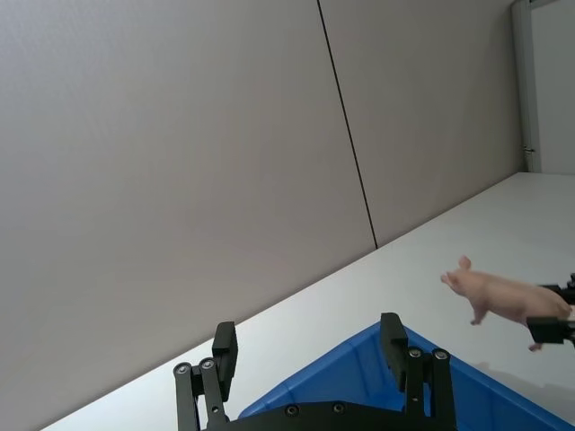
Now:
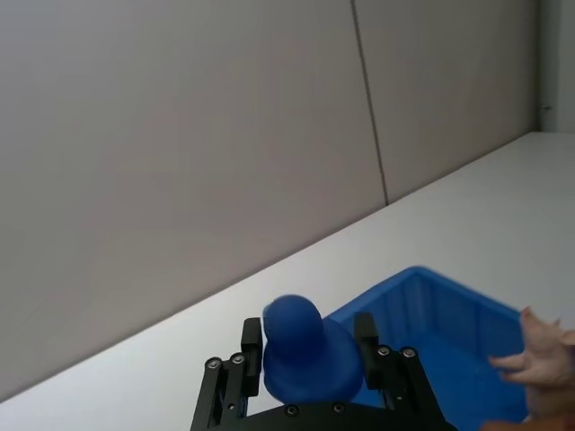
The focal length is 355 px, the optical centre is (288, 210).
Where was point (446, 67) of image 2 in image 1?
[428, 117]
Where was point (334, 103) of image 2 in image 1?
[320, 156]
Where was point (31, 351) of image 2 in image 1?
[29, 401]
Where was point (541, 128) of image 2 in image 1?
[527, 169]
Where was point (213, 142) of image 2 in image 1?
[204, 197]
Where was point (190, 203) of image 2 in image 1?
[182, 255]
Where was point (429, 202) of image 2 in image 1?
[416, 246]
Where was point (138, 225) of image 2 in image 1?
[133, 278]
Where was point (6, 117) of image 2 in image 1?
[16, 185]
